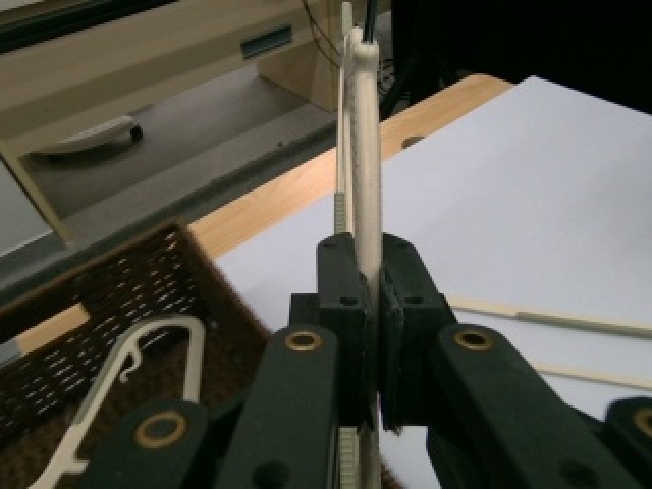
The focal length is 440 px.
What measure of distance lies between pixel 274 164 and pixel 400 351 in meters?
1.61

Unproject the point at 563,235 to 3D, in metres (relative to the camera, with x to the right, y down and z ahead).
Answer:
(0.249, -0.010, 0.467)

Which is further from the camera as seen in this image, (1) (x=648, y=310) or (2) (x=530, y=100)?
(2) (x=530, y=100)

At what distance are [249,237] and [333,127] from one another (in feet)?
4.46

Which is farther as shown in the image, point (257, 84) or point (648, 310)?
point (257, 84)

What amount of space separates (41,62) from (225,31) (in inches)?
21.54

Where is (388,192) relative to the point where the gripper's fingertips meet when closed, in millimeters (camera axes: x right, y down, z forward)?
(67, -70, 422)

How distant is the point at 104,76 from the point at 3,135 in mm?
317

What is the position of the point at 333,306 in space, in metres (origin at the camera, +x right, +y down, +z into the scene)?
(0.001, 0.011, 0.076)

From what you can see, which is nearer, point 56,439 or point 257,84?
point 56,439

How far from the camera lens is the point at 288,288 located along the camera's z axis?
0.44 m

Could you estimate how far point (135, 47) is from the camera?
127.6 cm

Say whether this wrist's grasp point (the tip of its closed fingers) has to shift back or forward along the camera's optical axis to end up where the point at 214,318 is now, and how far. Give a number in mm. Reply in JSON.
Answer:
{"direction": "forward", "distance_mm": 280}

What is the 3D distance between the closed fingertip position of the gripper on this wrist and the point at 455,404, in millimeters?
54

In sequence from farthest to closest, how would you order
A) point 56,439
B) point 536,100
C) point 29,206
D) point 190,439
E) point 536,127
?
point 29,206, point 536,100, point 536,127, point 56,439, point 190,439

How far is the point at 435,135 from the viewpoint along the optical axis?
0.61 metres

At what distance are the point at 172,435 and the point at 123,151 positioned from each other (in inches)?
76.51

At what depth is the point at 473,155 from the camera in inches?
22.69

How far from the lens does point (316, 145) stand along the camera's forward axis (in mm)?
1706

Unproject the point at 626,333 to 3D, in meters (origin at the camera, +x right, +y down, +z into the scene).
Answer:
(0.255, 0.075, 0.379)

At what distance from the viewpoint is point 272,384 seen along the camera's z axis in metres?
0.06

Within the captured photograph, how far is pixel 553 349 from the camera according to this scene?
37.5cm

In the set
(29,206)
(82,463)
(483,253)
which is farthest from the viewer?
(29,206)

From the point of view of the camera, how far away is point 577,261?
0.44m

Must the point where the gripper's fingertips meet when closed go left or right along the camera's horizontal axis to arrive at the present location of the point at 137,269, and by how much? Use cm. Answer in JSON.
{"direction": "left", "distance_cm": 15.5}

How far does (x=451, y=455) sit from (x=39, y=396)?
377 mm

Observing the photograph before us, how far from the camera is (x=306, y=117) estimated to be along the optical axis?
73.38 inches
